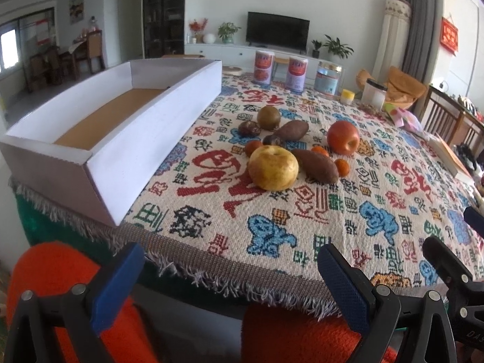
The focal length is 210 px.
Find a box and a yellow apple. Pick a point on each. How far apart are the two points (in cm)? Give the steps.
Box: at (105, 157), depth ≈ 18.6 cm
Yellow apple: at (272, 166), depth ≈ 25.7 cm
Difference across the image ≈ 17.9 cm
Depth difference = 25.7 − 18.6 = 7.1 cm
Distance = √(difference across the image² + depth difference²) = √(17.9² + 7.1²) = 19.3 cm
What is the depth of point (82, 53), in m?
2.811
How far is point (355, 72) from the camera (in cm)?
236.3
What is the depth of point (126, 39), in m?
3.493
